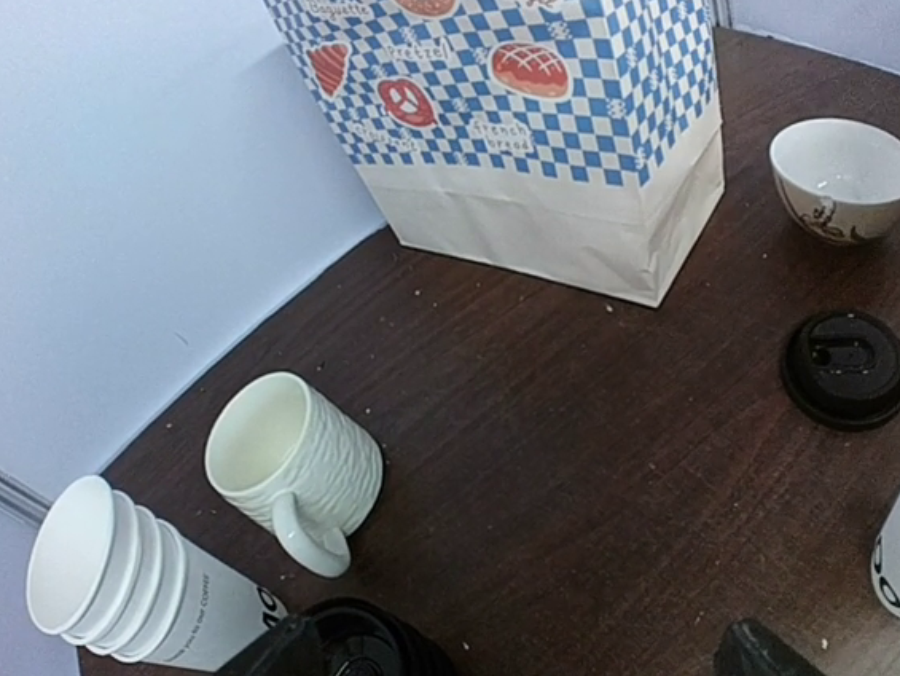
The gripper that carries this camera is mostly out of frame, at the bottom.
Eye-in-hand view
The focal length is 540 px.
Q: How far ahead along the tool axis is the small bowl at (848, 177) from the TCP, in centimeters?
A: about 33 centimeters
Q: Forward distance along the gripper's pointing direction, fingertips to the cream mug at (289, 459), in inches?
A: about 7 inches
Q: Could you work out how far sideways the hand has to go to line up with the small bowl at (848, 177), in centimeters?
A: right 27 centimeters
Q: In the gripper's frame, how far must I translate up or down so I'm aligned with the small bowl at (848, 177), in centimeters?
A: up 9 centimeters
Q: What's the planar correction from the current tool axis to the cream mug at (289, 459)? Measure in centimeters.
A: left 13 centimeters, then down 8 centimeters
